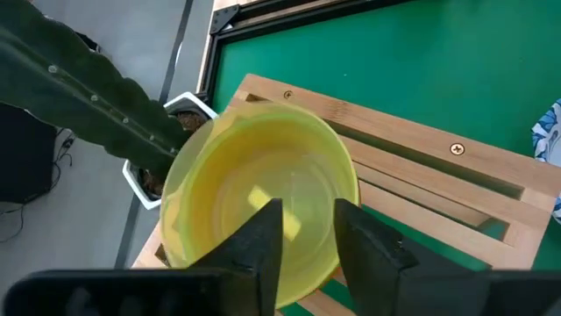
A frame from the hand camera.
**On which side, left or right, of the fingers is the yellow bowl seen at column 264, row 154?
[A] right [B] left**
[B]

**Distance from the jaw tips to the yellow bowl along the approach axis?
[A] 757 millimeters [B] 96 millimeters [C] 380 millimeters [D] 191 millimeters**
[B]

